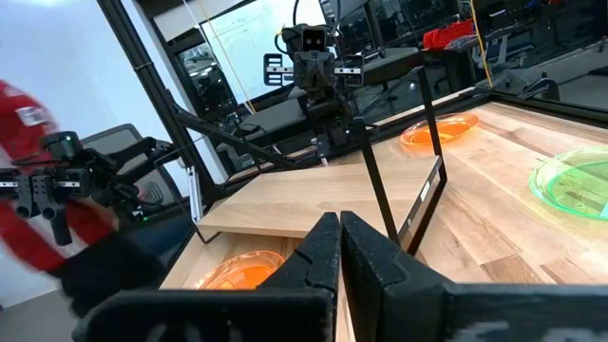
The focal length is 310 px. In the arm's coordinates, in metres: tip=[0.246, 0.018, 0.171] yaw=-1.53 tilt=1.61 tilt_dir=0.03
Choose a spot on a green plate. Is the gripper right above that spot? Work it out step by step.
Green plate: pixel (568, 180)
Where the gripper would land: below the image
Offset right in the image ≈ 0.259 m
Offset up in the image ≈ 0.254 m
Image right, in the arm's axes = (cos(yaw), sin(yaw)) = (cos(-1.53), sin(-1.53)) = (0.041, -0.999)
Image up, in the arm's axes = (-sin(yaw), cos(yaw)) = (0.999, 0.041)
Move = offset right × image right + offset up × image up = 0.259 × (0.041, -0.999) + 0.254 × (0.999, 0.041) = (0.264, -0.248) m
Target = tip + move = (0.246, 0.018) + (0.264, -0.248) = (0.510, -0.230) m
Length of the move = √(0.264² + (-0.248)²) = 0.362 m
Lined up (within 0.02 m)? 0.362 ≥ 0.02, so no
